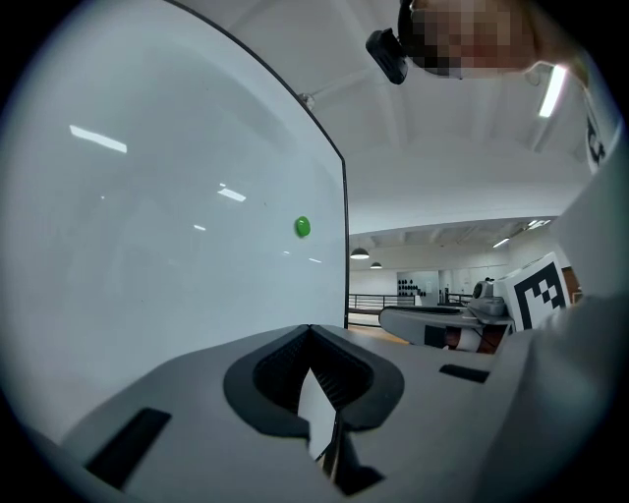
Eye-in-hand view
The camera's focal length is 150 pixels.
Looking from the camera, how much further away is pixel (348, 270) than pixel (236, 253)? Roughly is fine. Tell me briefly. Pixel (348, 270) is farther by 0.2 meters.
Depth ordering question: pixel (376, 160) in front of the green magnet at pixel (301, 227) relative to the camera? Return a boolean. False
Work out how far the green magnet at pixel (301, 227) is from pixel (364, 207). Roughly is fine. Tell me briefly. About 2.5 meters, straight-line.
